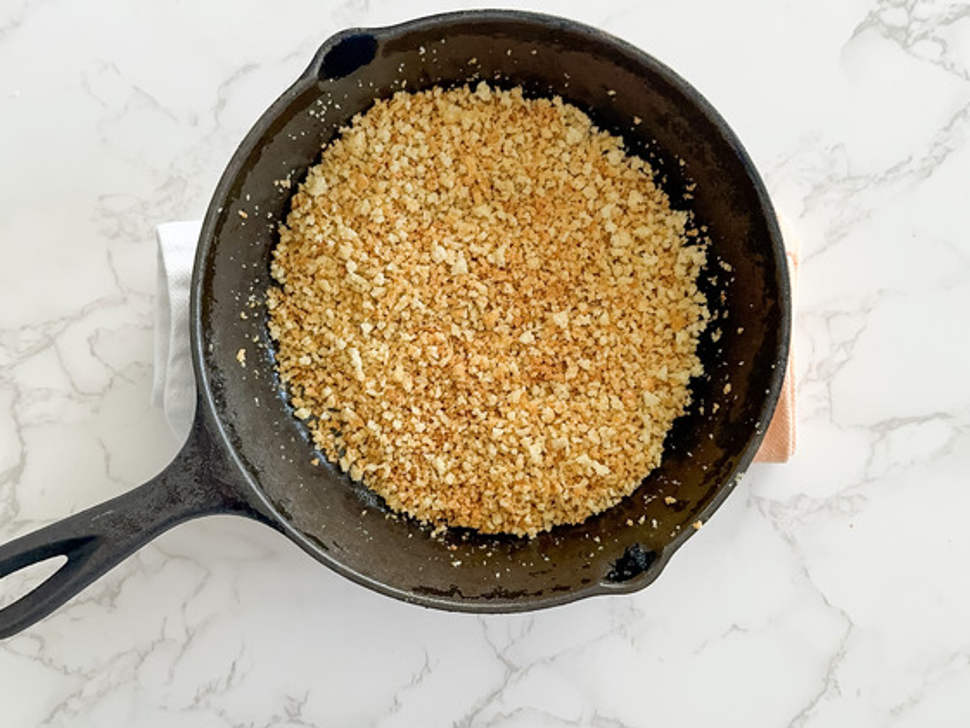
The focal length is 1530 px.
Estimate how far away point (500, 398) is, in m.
0.660
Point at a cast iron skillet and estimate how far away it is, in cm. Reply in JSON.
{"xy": [282, 453], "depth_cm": 67.5}
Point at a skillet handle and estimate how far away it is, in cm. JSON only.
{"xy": [94, 540], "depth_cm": 62.2}
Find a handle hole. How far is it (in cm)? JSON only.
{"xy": [19, 583], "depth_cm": 71.5}
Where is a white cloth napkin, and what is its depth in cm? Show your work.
Location: (175, 325)
Opposite edges: (175, 222), (177, 436)
Size in pixels = √((177 - 175)² + (436 - 222)²) = 214 px
True size ≈ 9.6 cm
Depth = focal length × true size / size in pixels = 1530 × 9.6 / 214 = 68.6 cm
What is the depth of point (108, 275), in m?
0.712
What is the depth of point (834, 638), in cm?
72.8
